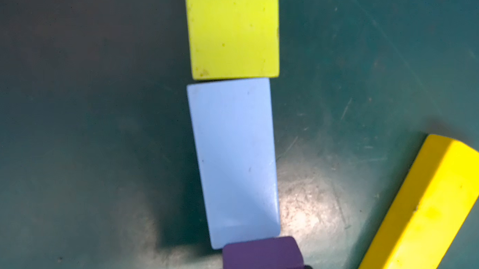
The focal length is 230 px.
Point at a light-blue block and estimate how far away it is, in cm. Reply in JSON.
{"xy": [229, 105], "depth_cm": 8.1}
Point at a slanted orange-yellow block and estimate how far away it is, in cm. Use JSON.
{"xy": [451, 170], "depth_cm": 10.6}
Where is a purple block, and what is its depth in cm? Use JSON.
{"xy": [263, 264], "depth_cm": 8.7}
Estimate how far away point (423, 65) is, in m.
0.11
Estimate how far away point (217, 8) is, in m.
0.07
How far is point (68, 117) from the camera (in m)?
0.09
